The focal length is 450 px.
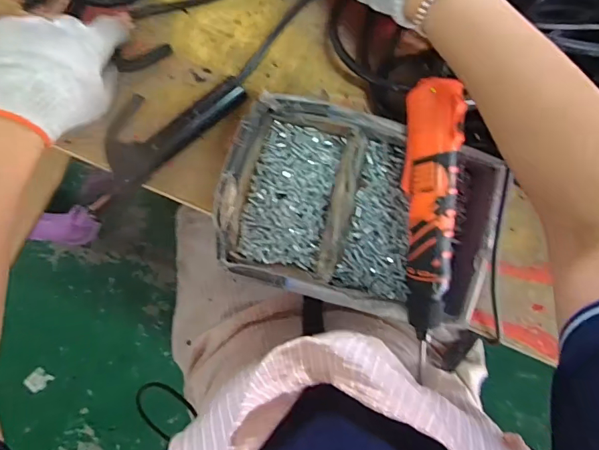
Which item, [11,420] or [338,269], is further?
[11,420]

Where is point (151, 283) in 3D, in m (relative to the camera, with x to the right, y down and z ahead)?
(-0.389, 0.151, 1.191)

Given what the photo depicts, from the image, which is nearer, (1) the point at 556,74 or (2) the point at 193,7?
(1) the point at 556,74

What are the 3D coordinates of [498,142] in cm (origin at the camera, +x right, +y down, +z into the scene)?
(14.1, -5.9, 31.1)

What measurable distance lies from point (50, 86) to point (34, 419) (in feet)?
3.78

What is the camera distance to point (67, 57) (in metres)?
0.34

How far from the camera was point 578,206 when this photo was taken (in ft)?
0.89

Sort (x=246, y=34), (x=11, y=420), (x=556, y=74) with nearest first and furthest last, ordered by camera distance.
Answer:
(x=556, y=74) → (x=246, y=34) → (x=11, y=420)

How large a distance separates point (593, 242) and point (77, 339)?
1231 millimetres

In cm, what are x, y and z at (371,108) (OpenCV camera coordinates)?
(7.6, -12.5, 46.7)

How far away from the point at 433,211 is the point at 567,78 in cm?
15.1

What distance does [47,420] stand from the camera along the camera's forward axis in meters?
1.19

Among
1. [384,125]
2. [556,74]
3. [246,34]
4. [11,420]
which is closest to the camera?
[556,74]

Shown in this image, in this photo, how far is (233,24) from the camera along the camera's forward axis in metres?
0.45

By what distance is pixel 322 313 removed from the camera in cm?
50.1

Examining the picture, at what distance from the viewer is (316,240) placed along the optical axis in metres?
0.45

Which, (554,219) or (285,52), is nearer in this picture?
(554,219)

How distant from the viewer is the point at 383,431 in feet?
0.95

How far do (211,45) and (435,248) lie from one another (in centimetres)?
30.0

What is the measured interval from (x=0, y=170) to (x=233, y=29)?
0.26m

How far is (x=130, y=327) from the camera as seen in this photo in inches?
47.10

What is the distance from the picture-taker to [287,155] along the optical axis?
444 mm

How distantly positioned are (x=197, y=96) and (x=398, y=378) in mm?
330
